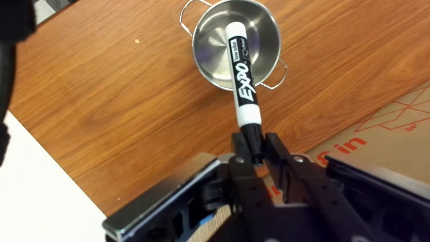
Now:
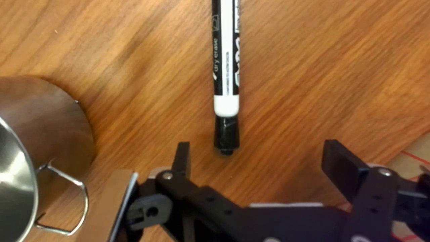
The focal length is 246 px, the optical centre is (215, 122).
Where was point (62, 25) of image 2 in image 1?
out of view
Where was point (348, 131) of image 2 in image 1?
[375, 85]
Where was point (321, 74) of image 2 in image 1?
[372, 53]
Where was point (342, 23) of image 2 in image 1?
[388, 30]
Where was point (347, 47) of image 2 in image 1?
[387, 43]
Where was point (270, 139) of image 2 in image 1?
[339, 80]
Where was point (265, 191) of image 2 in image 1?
[327, 108]
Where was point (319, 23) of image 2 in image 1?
[379, 27]
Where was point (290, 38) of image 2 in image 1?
[364, 31]
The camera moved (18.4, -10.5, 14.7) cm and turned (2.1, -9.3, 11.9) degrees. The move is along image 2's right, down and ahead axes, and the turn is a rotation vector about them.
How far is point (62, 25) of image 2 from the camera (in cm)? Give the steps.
Same point in image 1: out of view, so can't triangulate
Depth ≈ 17.0 cm
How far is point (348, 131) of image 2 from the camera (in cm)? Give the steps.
Same point in image 1: (375, 85)
Lens distortion: small
Without the rotation = (375, 85) rotated by (-2.1, 9.3, -11.9) degrees = (425, 49)
Shift in y = 49 - 131 = -82 px
Pixels from centre = 49 - 122 = -73 px
Depth = (focal length × move down - pixels from centre × move ahead) / shift = (246 × (-10.5) - (-73) × 14.7) / (-82) = (-2583 - (-1073.1)) / (-82) = -1509.9 / (-82) = 18.4 cm
